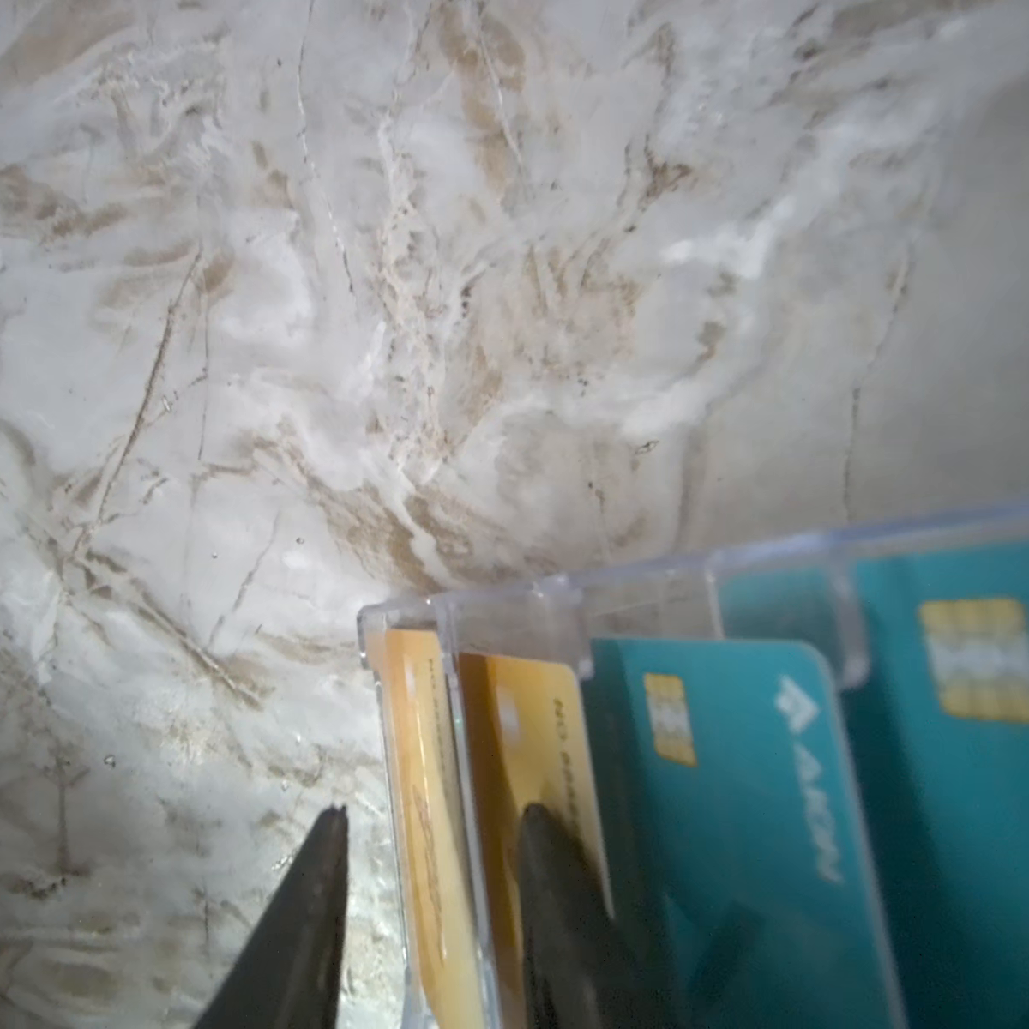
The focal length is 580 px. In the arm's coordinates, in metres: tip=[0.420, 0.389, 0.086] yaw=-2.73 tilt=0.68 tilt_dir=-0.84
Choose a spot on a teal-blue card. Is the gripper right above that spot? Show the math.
Teal-blue card: at (745, 898)
Where the gripper would land: (457, 798)
Gap right in the picture ≈ 0.043 m
Gap up in the picture ≈ 0.002 m
Picture right, in the arm's axes = (cos(yaw), sin(yaw)) = (cos(-2.73), sin(-2.73)) = (-0.916, -0.400)
Picture up, in the arm's axes = (-sin(yaw), cos(yaw)) = (0.400, -0.916)
Move = gap right × picture right + gap up × picture up = 0.043 × (-0.916, -0.400) + 0.002 × (0.400, -0.916) = (-0.039, -0.019) m
New position = tip + move = (0.420, 0.389) + (-0.039, -0.019) = (0.381, 0.370) m
Distance to move = √((-0.039)² + (-0.019)²) = 0.043 m
Lined up (within 0.02 m)? 0.043 ≥ 0.02, so no
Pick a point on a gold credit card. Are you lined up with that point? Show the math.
Gold credit card: at (522, 698)
Where the gripper would land: (457, 798)
Gap right in the picture ≈ 0.016 m
Gap up in the picture ≈ 0.021 m
Picture right, in the arm's axes = (cos(yaw), sin(yaw)) = (cos(-2.73), sin(-2.73)) = (-0.916, -0.400)
Picture up, in the arm's axes = (-sin(yaw), cos(yaw)) = (0.400, -0.916)
Move = gap right × picture right + gap up × picture up = 0.016 × (-0.916, -0.400) + 0.021 × (0.400, -0.916) = (-0.006, -0.026) m
New position = tip + move = (0.420, 0.389) + (-0.006, -0.026) = (0.414, 0.363) m
Distance to move = √((-0.006)² + (-0.026)²) = 0.027 m
Lined up (within 0.02 m)? 0.027 ≥ 0.02, so no
